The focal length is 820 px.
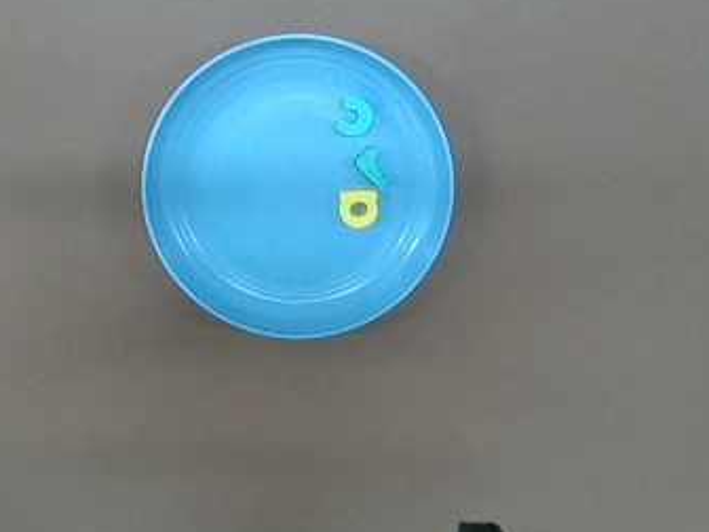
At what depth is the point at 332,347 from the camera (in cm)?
57.6

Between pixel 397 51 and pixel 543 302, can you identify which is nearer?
pixel 397 51

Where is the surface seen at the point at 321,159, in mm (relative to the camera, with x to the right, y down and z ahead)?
(-22, -69, 530)

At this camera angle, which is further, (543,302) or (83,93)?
(543,302)

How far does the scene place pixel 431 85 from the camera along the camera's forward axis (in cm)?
52.6

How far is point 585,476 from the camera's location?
0.622m

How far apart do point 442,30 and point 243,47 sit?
127 mm

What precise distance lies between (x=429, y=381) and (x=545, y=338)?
85 mm

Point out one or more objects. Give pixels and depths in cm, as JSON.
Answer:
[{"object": "blue plate", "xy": [245, 191], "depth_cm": 53.3}]

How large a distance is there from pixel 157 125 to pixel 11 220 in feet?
0.423

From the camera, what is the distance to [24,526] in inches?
23.75

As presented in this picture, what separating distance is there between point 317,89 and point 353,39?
39 mm

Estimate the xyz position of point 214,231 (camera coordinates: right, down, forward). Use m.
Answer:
(-0.094, -0.023, 0.538)

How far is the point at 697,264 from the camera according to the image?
0.577m

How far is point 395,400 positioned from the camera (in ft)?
1.941

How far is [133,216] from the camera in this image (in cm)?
53.7

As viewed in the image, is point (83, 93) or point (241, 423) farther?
point (241, 423)

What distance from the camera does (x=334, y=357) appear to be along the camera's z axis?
57.8 centimetres
